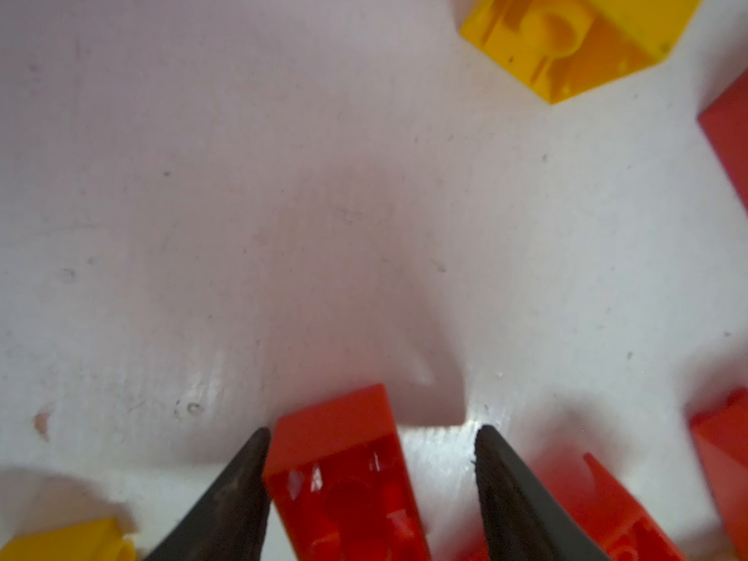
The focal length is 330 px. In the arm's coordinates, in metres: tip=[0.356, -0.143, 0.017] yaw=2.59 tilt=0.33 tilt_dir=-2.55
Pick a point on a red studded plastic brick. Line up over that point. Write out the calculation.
Red studded plastic brick: pixel (336, 479)
Spot straight below the gripper: (368, 449)
Error right in the image ≈ -0.009 m
Error up in the image ≈ 0.006 m (measured in the arm's xy plane; from this camera angle, the point appears below the landing spot)
Image right, in the arm's axes = (cos(yaw), sin(yaw)) = (cos(2.59), sin(2.59)) = (-0.852, 0.524)
Image up, in the arm's axes = (-sin(yaw), cos(yaw)) = (-0.524, -0.852)
Move = error right * image right + error up * image up = -0.009 * (-0.852, 0.524) + 0.006 * (-0.524, -0.852) = (0.005, -0.010) m
New position = tip + move = (0.356, -0.143) + (0.005, -0.010) = (0.361, -0.153) m
Distance to move = sqrt(0.005^2 + (-0.010)^2) = 0.011 m
Lined up before moving (within 0.02 m)? 0.011 < 0.02, so yes
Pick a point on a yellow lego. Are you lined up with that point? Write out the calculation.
Yellow lego: pixel (573, 32)
Spot straight below the gripper: (368, 449)
Error right in the image ≈ 0.041 m
Error up in the image ≈ 0.098 m
Image right, in the arm's axes = (cos(yaw), sin(yaw)) = (cos(2.59), sin(2.59)) = (-0.852, 0.524)
Image up, in the arm's axes = (-sin(yaw), cos(yaw)) = (-0.524, -0.852)
Move = error right * image right + error up * image up = 0.041 * (-0.852, 0.524) + 0.098 * (-0.524, -0.852) = (-0.086, -0.062) m
New position = tip + move = (0.356, -0.143) + (-0.086, -0.062) = (0.270, -0.205) m
Distance to move = sqrt((-0.086)^2 + (-0.062)^2) = 0.106 m
Lined up (within 0.02 m)? 0.106 >= 0.02, so no
